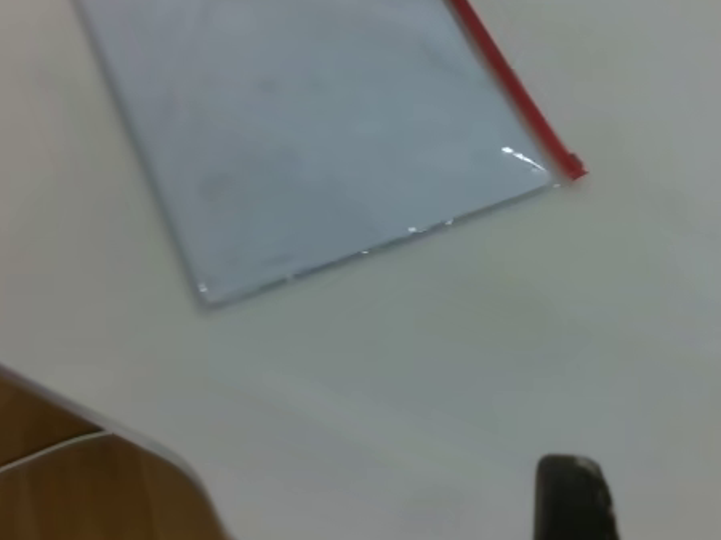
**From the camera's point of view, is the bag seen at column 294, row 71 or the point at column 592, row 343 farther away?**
The bag seen at column 294, row 71.

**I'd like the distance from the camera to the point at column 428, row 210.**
About 55.5 cm.

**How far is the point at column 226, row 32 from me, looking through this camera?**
About 61.1 cm.

